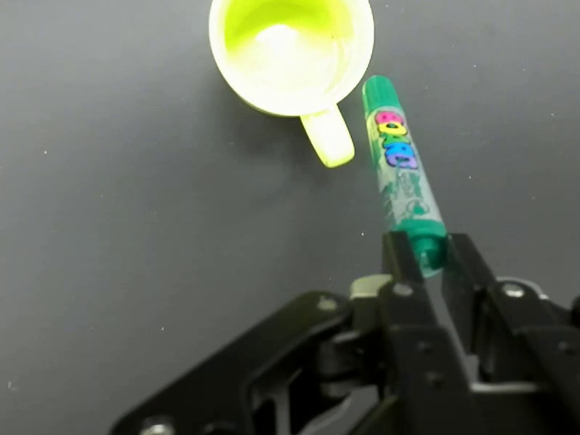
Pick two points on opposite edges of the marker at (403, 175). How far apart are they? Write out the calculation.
True span ≈ 1.7 cm
Opposite edges: (379, 184), (422, 169)
Apparent span = √((422 - 379)² + (184 - 169)²) = 46 px
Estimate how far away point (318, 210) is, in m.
0.395
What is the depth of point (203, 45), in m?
0.365
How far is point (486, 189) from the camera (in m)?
0.412
